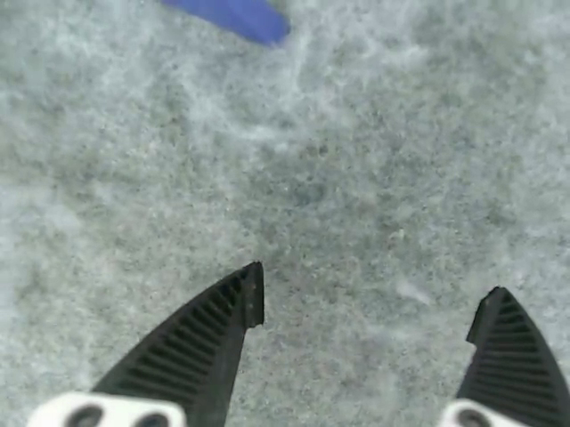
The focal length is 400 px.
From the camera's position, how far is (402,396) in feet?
0.48

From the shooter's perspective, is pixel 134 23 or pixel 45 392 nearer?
pixel 134 23

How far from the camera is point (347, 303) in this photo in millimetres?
137

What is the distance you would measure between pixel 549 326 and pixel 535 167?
0.06 metres

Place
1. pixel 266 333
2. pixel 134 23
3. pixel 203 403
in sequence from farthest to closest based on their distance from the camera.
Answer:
pixel 266 333, pixel 134 23, pixel 203 403

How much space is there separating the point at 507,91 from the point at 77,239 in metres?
0.14

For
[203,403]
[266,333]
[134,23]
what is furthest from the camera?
[266,333]

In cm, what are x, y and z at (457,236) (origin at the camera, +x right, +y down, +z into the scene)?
(5.9, 0.9, 13.4)

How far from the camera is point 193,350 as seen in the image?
0.299 ft

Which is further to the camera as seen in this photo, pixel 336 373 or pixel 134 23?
pixel 336 373

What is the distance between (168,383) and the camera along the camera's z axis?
0.270 ft

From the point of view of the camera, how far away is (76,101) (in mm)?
120

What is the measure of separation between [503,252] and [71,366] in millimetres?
150

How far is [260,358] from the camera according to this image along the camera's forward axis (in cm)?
13.9

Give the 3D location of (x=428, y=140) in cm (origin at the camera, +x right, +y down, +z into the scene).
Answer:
(4.7, -2.2, 12.8)

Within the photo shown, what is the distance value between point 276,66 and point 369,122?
0.108 feet

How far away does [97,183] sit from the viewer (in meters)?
0.12

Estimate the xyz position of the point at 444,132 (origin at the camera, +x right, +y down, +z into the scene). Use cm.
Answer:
(5.2, -2.4, 12.8)

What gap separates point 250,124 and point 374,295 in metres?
0.07

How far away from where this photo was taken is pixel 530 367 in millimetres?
86

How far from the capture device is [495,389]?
3.23 inches

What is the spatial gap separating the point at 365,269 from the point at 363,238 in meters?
0.01

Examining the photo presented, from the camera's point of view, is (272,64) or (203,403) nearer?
(203,403)
